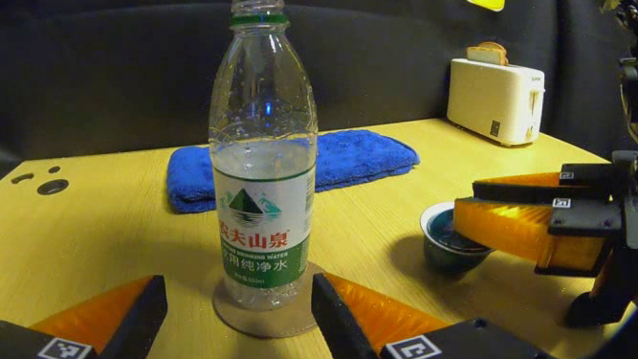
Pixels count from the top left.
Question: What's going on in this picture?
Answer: A partly filled plastic water bottle stands on a coaster on a light wooden table, with a blue towel, a white toaster and a small cup around it, and gripper fingers with orange pads reaching in.

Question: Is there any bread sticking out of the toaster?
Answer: Yes, bread is sticking out of its top.

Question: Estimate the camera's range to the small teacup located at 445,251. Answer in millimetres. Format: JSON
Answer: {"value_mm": 229}

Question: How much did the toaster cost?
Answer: Can't tell from the photo.

